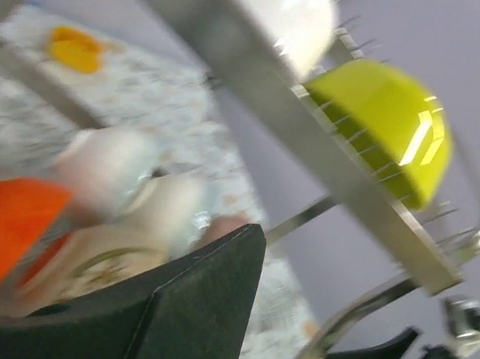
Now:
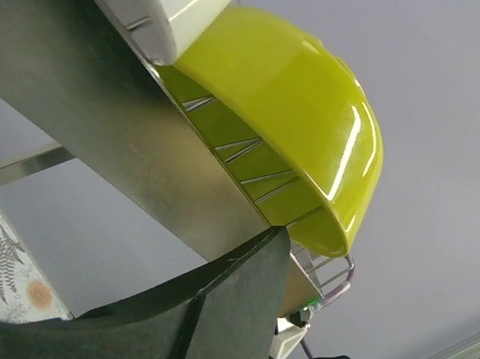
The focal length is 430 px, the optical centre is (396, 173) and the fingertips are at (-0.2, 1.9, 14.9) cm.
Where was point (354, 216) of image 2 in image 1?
[431, 176]
